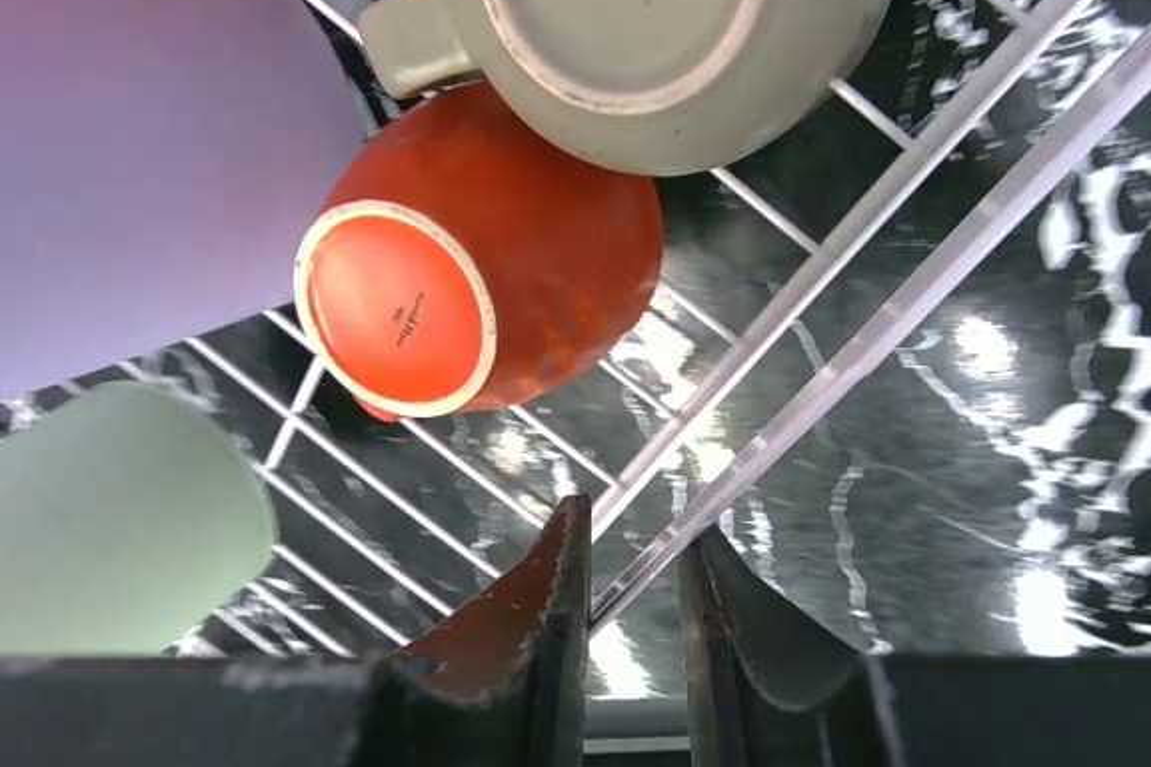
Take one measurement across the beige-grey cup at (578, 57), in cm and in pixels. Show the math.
Actual size ≈ 7.1 cm
Opposite edges: (372, 57), (860, 57)
Apparent size = 860 − 372 = 488 px
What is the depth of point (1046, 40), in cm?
17.0
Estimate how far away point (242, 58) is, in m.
0.160
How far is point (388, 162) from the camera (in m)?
0.121
